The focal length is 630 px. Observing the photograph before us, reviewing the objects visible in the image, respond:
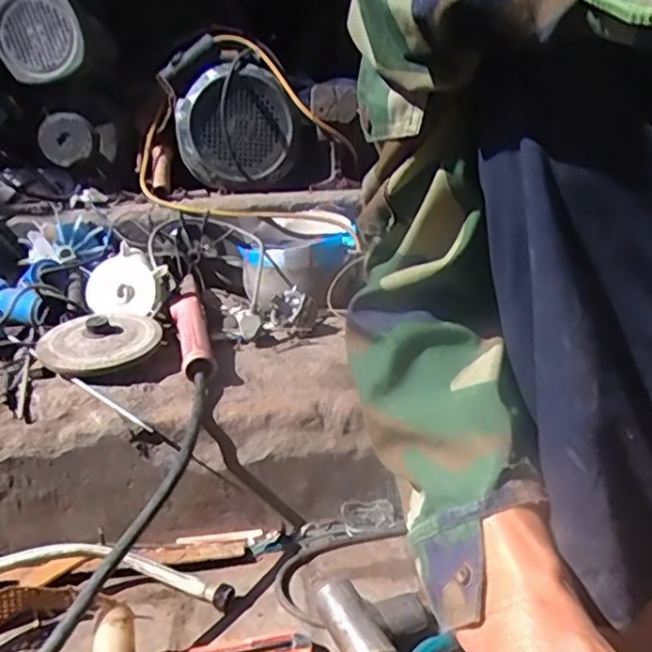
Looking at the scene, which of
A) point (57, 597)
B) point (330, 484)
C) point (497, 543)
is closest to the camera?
point (497, 543)

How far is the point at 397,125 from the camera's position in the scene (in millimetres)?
315

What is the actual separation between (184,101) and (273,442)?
804 mm

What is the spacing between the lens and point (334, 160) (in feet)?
4.408

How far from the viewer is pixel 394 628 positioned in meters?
0.552

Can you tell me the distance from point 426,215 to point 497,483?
144mm

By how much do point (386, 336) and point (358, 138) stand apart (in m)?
1.032

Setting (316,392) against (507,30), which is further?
(316,392)

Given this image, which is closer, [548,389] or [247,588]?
[548,389]

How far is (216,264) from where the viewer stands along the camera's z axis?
3.501 ft

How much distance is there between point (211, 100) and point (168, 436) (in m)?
0.776

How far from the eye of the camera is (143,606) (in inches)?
24.38

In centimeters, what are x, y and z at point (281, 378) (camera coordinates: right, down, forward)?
(-5.6, 6.6, 79.8)

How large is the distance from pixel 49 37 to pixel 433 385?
3.766 feet

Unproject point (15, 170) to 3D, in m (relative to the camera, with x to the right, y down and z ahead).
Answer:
(-0.619, -0.310, 1.260)

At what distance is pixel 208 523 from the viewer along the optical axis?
719mm

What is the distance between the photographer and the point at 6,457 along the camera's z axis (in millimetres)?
664

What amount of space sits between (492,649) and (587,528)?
72 mm

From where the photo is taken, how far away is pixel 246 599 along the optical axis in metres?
0.626

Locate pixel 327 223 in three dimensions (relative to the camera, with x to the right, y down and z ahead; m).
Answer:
(0.003, -0.187, 1.150)

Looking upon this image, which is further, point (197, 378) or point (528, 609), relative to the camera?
point (197, 378)

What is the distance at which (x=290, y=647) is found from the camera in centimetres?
54.9

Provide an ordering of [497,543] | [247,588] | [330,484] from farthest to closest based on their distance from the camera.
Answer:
[330,484] > [247,588] > [497,543]
